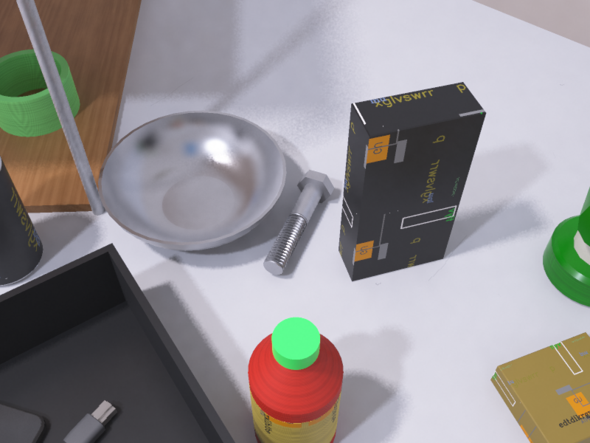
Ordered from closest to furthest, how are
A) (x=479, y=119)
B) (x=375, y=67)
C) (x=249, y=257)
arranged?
(x=479, y=119)
(x=249, y=257)
(x=375, y=67)

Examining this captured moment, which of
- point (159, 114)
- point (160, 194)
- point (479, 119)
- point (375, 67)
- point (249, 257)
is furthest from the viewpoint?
point (375, 67)

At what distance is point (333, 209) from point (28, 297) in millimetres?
295

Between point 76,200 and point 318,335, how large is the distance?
345 mm

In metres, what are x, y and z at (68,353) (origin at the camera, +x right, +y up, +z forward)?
(-0.189, -0.110, 0.539)

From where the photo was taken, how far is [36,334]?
1.751ft

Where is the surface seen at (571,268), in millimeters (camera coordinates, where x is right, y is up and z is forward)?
(240, -41, 558)

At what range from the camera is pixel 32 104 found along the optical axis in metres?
0.67

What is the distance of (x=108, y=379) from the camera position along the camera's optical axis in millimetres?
523

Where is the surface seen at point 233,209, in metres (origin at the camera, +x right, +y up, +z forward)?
(-0.061, 0.012, 0.641)

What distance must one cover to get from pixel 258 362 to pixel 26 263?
27.4cm

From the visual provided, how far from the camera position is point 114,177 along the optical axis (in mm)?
630

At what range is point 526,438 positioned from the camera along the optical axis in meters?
0.50

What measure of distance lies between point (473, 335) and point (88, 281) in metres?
0.33

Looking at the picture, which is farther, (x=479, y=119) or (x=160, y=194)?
(x=160, y=194)

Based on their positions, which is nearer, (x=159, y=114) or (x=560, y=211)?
(x=560, y=211)

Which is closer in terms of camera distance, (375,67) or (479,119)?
(479,119)

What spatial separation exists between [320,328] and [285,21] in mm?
472

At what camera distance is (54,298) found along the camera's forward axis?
0.52 m

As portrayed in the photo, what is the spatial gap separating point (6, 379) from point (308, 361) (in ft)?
0.91

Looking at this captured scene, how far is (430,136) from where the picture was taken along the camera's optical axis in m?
0.47

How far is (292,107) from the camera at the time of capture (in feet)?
2.45

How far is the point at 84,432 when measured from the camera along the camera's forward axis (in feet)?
1.59
